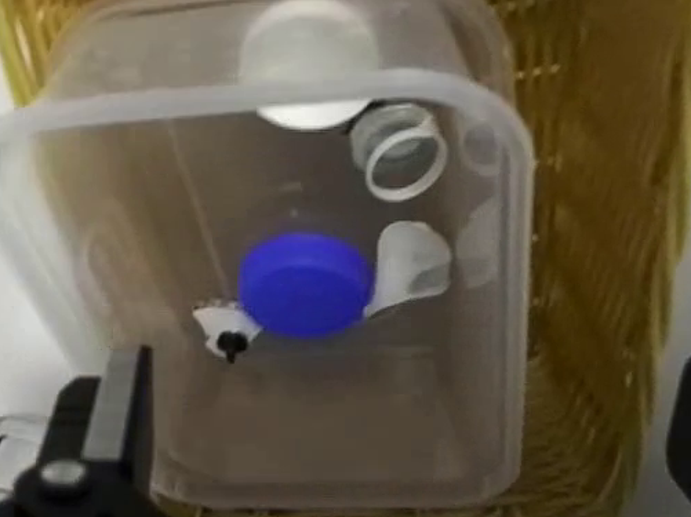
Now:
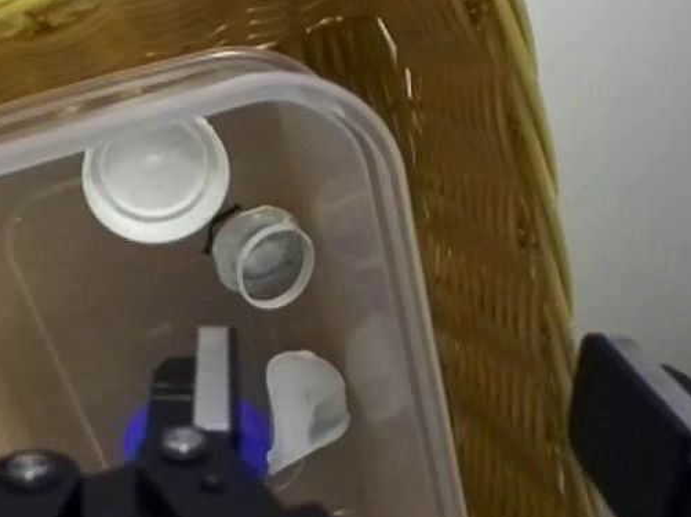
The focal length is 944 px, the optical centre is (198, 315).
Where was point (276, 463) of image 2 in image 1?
[375, 306]
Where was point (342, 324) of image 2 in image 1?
[460, 208]
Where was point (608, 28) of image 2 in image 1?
out of view
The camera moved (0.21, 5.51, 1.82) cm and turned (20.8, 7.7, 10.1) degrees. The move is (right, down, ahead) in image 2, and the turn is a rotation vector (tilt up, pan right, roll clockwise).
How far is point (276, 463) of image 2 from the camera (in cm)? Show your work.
In image 1: (375, 306)
Lens distortion: small
With the camera's turn undone = (375, 306) rotated by (-20.8, -7.7, -10.1) degrees = (279, 637)
Shift in y = 637 − 463 = 174 px
Pixels from centre = 637 − 315 = 322 px
Depth = (focal length × move down − pixels from centre × move ahead) ÷ shift = (944 × 5.51 − 322 × 1.82) ÷ 174 = (5201.44 − 586.04) ÷ 174 = 4615.4 ÷ 174 = 26.5 cm
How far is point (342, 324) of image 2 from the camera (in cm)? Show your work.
In image 1: (460, 208)
Lens distortion: small
With the camera's turn undone = (460, 208) rotated by (-20.8, -7.7, -10.1) degrees = (338, 520)
Shift in y = 520 − 324 = 196 px
Pixels from centre = 520 − 315 = 205 px
Depth = (focal length × move down − pixels from centre × move ahead) ÷ shift = (944 × 5.51 − 205 × 1.82) ÷ 196 = (5201.44 − 373.1) ÷ 196 = 4828.34 ÷ 196 = 24.6 cm
